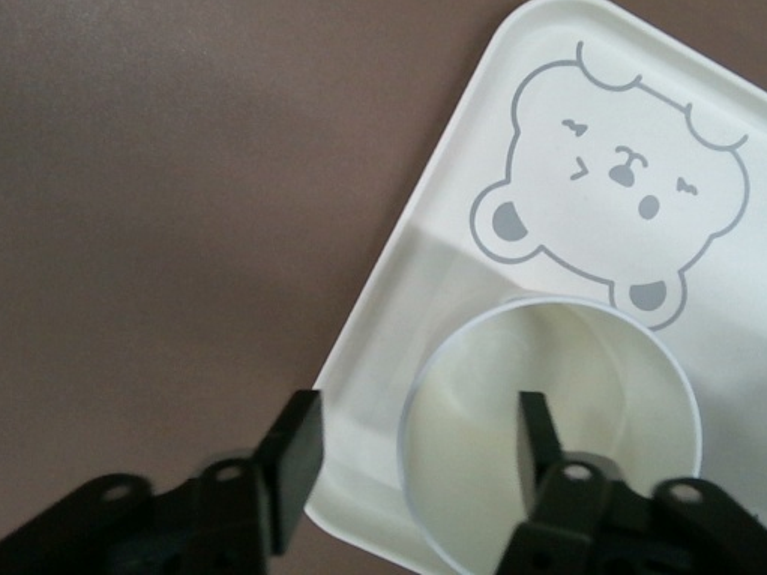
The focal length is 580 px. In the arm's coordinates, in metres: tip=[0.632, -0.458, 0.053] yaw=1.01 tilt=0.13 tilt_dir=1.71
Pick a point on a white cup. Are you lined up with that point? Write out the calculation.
White cup: at (473, 418)
Spot straight below the gripper: (417, 431)
Error right in the picture: about 0.021 m
Error up in the picture: about -0.011 m (measured parallel to the ground, though from here the point appears above the landing spot)
Picture right, in the arm's axes = (cos(yaw), sin(yaw)) = (cos(1.01), sin(1.01)) = (0.532, 0.847)
Picture up, in the arm's axes = (-sin(yaw), cos(yaw)) = (-0.847, 0.532)
Move = error right * picture right + error up * picture up = 0.021 * (0.532, 0.847) + (-0.011) * (-0.847, 0.532) = (0.020, 0.012) m
Target = tip + move = (0.632, -0.458) + (0.020, 0.012) = (0.652, -0.446) m
Length of the move = sqrt(0.020^2 + 0.012^2) = 0.023 m
Lined up (within 0.02 m)? 0.023 >= 0.02, so no
